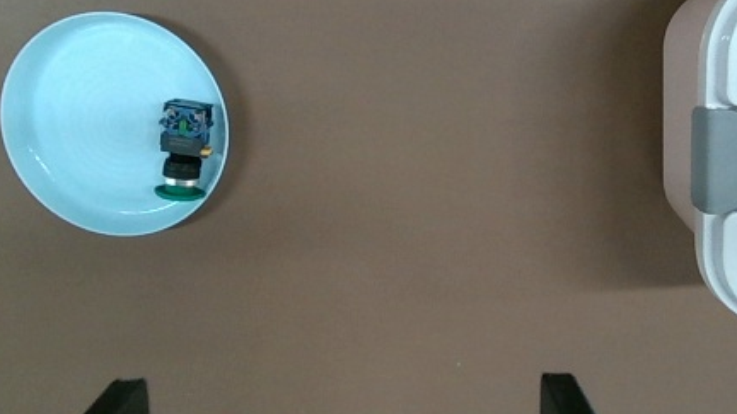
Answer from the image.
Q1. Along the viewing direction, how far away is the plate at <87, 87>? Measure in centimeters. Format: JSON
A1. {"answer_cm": 53.7}

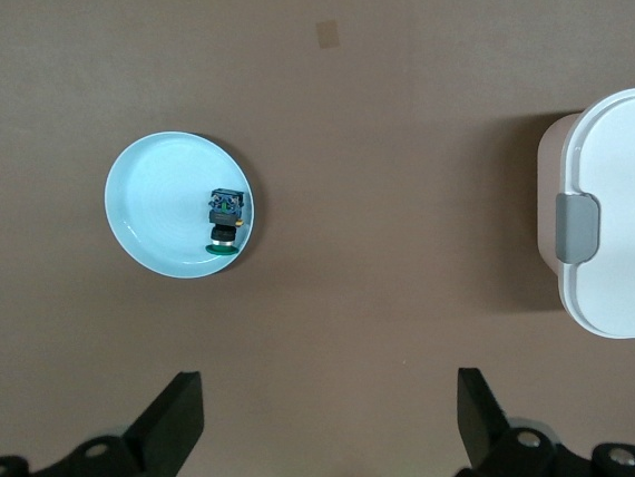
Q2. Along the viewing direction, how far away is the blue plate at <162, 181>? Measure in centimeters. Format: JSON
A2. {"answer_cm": 53.8}

